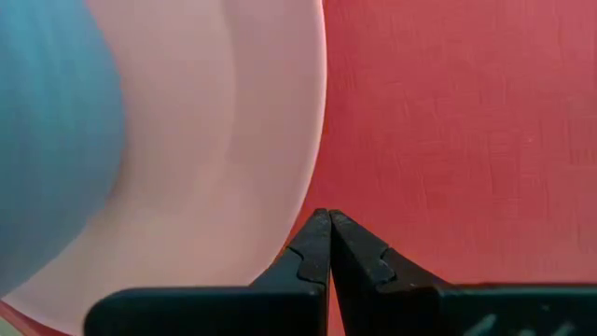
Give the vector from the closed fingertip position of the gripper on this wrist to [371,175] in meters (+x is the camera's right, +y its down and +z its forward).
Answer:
(0.017, -0.016, 0.013)

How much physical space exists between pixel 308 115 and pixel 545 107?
0.08 m

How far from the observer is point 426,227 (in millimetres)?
120

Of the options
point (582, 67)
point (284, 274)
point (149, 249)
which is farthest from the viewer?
point (149, 249)

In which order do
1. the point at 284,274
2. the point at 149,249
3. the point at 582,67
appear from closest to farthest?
the point at 284,274
the point at 582,67
the point at 149,249

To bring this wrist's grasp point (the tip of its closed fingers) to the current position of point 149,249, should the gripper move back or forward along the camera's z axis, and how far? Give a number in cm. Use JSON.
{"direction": "forward", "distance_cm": 2.7}

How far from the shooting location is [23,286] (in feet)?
0.48

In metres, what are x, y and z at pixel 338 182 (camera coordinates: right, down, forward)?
(0.014, 0.005, 0.126)

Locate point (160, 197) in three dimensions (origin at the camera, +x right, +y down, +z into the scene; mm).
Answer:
(-63, 12, 134)

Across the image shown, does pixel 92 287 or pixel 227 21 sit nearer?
pixel 227 21

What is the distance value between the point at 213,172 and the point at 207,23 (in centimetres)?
5.8

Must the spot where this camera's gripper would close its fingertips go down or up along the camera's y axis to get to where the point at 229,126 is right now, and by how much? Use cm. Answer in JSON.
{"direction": "up", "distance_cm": 3.6}

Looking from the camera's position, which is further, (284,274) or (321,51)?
(321,51)

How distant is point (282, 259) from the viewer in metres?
0.07

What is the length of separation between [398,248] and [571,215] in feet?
0.20

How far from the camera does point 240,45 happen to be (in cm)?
11.1

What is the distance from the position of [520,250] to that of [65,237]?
0.641 feet

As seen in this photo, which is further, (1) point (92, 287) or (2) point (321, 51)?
(1) point (92, 287)

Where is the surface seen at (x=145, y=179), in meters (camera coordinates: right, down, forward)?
(-0.070, 0.004, 0.134)

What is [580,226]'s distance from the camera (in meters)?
0.11

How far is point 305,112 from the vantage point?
105 millimetres

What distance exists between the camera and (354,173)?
12.3 cm

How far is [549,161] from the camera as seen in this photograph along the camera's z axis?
0.345 ft

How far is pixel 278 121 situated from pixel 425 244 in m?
0.08

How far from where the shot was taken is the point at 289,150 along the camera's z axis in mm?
111

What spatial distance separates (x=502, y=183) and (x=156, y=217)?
0.14 m

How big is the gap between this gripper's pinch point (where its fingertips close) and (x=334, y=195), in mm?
20
